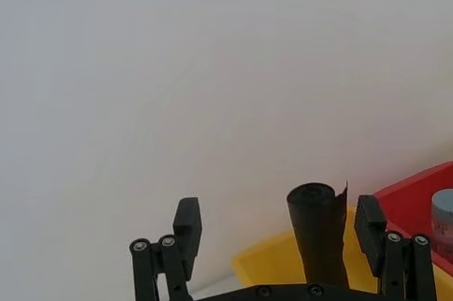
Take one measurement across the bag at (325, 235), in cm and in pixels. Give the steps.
True span ≈ 4.4 cm
Endpoints: (295, 236), (343, 235)
Span in the image = √((343 - 295)² + (236 - 235)²) = 48 px
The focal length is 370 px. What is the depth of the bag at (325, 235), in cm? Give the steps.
Distance = focal length × true span / span in the image = 370 × 4.4 / 48 = 33.9 cm
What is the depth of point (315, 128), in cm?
46.7
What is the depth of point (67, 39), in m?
0.314
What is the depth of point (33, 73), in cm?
31.1
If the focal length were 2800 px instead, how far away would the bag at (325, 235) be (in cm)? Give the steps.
Distance = focal length × true span / span in the image = 2800 × 4.4 / 48 = 256.7 cm
